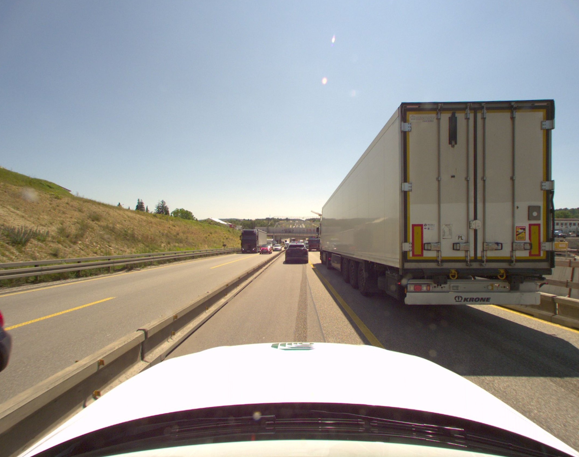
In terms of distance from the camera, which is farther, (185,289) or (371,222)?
(185,289)

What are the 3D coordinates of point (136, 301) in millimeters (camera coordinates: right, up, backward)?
(-4192, -1982, -7149)

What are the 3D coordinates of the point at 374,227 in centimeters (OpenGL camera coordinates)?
(200, 0, -613)

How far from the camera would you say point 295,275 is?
1271 cm

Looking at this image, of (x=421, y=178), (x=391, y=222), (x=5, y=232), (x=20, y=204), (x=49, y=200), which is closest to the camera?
(x=421, y=178)

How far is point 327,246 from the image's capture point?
1525cm

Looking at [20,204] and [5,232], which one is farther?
[20,204]

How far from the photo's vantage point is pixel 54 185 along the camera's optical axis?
43469mm

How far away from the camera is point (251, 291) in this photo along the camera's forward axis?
8349 mm

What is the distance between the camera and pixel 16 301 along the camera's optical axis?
9.17 feet

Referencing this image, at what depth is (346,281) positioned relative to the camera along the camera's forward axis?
976 centimetres

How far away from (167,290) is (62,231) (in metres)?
15.5

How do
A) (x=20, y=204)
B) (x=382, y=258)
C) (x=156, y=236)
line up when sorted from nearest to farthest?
(x=382, y=258), (x=20, y=204), (x=156, y=236)

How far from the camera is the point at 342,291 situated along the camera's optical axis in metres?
8.27

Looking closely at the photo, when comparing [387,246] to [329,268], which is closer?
[387,246]

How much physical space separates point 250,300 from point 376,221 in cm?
379

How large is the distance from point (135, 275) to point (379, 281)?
480 inches

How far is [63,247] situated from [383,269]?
20.1 m

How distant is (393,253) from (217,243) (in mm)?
50568

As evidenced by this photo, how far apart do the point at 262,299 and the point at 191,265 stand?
1358 cm

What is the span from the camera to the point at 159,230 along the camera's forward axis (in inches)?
1356

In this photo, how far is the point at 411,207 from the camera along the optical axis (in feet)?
13.8

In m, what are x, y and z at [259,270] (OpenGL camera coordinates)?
(-1.43, -2.02, -12.56)
